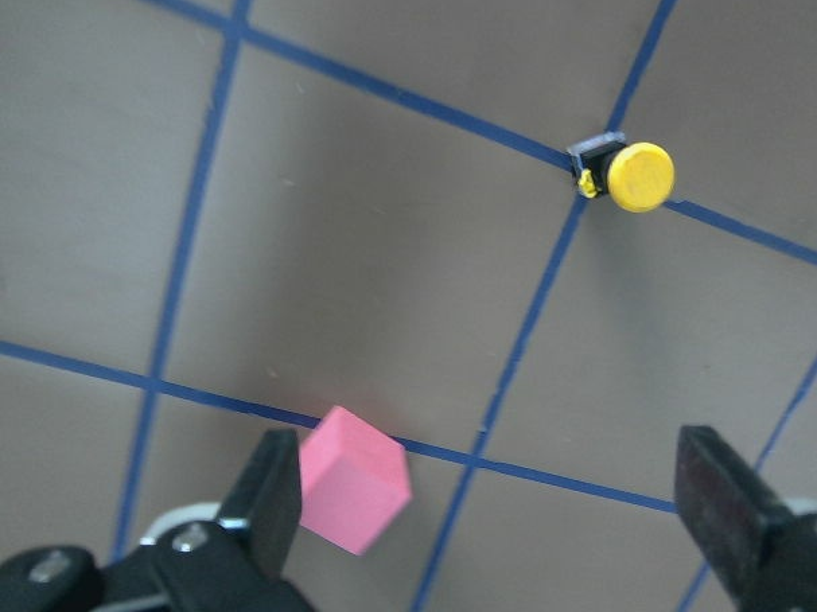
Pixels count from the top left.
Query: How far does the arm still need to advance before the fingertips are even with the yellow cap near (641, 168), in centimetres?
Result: About 20.8 cm
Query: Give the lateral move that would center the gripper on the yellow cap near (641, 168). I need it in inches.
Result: 3.7 in right
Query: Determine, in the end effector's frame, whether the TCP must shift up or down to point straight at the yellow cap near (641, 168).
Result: Up
